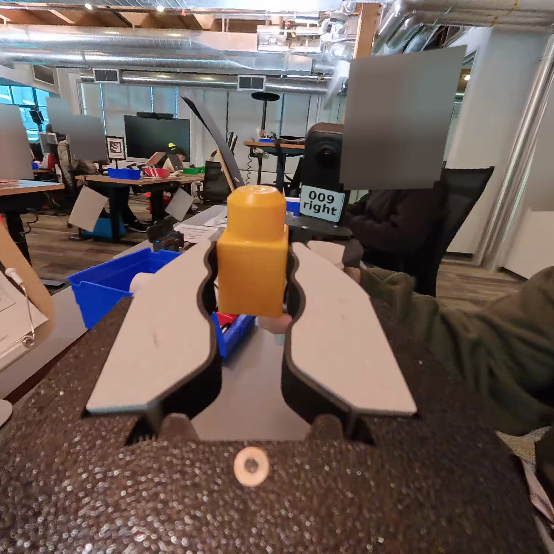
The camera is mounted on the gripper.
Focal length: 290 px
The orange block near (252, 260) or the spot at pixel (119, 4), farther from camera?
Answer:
spot at pixel (119, 4)
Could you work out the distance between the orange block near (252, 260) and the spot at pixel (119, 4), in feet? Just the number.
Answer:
14.9
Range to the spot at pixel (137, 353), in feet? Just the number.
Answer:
0.2
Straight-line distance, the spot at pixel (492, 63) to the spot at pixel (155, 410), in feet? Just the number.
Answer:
15.1
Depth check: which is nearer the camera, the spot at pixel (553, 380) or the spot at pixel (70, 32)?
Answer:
spot at pixel (553, 380)
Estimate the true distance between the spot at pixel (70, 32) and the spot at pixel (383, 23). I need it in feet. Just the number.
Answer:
16.8
